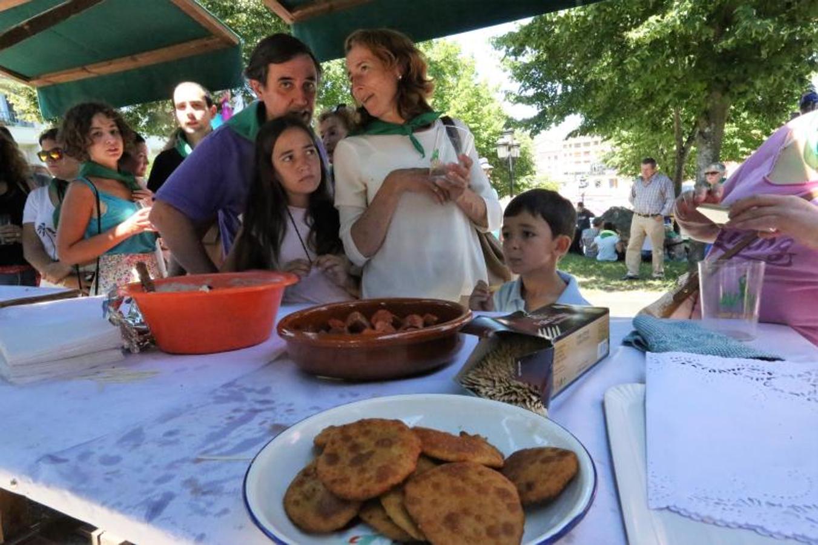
**How long is the terracotta clay dish at pixel <373, 342> in actual size (m)?**
0.254 m

**Quick one: depth of the blue folded cloth at pixel <687, 339> (m)?**
0.941 m

**Which one is less deep in the scene, the orange plastic bowl at pixel <212, 310> or the terracotta clay dish at pixel <373, 342>?**
the terracotta clay dish

